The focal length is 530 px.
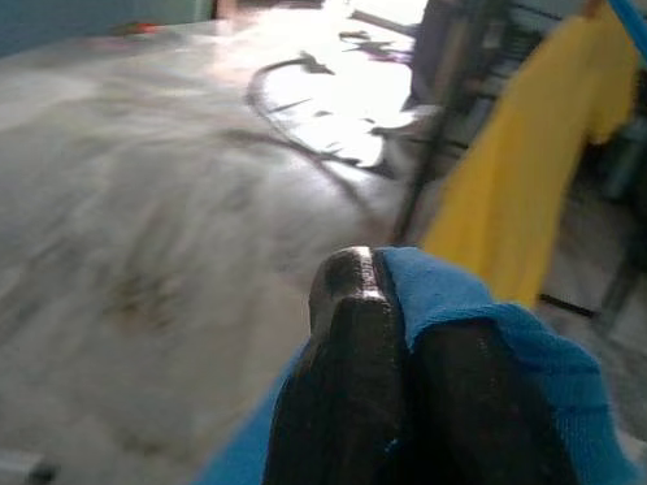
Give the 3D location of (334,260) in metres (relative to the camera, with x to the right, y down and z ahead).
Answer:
(0.002, 0.003, 0.094)

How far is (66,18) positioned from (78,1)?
0.017m

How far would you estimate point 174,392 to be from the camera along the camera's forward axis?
922mm

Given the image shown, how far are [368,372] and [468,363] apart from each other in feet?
0.040

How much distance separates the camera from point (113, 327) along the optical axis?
0.997 meters

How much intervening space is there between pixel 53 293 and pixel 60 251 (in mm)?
120

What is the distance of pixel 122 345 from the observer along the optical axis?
970 millimetres

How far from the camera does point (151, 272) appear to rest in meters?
1.123

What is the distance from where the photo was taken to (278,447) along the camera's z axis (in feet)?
0.206

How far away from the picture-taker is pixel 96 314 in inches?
39.75

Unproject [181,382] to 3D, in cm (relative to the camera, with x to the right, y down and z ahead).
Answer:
(-24.8, 24.6, 93.6)

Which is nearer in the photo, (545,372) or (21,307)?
(545,372)

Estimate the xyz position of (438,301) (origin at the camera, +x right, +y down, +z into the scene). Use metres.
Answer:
(0.017, 0.009, 0.076)

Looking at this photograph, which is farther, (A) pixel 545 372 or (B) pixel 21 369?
(B) pixel 21 369

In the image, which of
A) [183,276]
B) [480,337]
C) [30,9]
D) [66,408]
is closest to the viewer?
[480,337]

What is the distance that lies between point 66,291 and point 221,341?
0.310 meters

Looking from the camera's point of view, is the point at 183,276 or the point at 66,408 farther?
the point at 183,276

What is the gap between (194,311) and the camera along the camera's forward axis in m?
1.065

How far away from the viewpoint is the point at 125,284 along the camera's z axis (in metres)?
1.082

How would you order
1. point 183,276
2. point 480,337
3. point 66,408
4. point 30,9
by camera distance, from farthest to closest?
1. point 183,276
2. point 66,408
3. point 30,9
4. point 480,337

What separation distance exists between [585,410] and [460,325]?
0.94 inches

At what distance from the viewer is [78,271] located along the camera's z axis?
3.551ft
